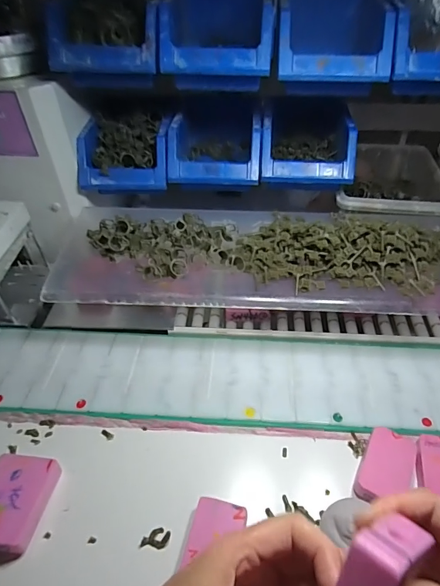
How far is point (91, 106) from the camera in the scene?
58.2 centimetres

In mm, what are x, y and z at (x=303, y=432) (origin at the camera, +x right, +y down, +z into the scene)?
(91, 151, 406)

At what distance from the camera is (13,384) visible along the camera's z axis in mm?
459

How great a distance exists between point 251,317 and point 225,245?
10.9 cm

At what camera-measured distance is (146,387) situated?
44.7 cm

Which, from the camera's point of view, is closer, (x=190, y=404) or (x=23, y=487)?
(x=23, y=487)

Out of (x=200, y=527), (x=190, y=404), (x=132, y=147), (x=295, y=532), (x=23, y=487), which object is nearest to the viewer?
(x=295, y=532)

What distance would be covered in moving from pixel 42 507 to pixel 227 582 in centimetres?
24.0

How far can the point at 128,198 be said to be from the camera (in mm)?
742

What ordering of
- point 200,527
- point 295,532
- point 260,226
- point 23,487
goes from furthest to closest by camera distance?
1. point 260,226
2. point 23,487
3. point 200,527
4. point 295,532

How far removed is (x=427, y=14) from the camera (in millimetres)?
423

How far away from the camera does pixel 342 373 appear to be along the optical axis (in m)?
0.450

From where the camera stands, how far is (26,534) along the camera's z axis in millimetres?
330

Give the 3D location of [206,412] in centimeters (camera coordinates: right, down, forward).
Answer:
(-1.5, 13.3, 42.1)

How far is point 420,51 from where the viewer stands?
17.33 inches

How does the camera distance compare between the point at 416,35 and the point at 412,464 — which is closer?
the point at 412,464

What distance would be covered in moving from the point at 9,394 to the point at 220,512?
28.0 centimetres

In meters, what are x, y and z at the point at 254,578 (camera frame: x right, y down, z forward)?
(0.019, 0.155, 0.200)

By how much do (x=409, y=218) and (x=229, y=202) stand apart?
0.356 metres

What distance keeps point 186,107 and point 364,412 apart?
545 mm

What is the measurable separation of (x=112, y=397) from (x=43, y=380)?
0.295 ft

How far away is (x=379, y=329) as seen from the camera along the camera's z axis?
0.513m
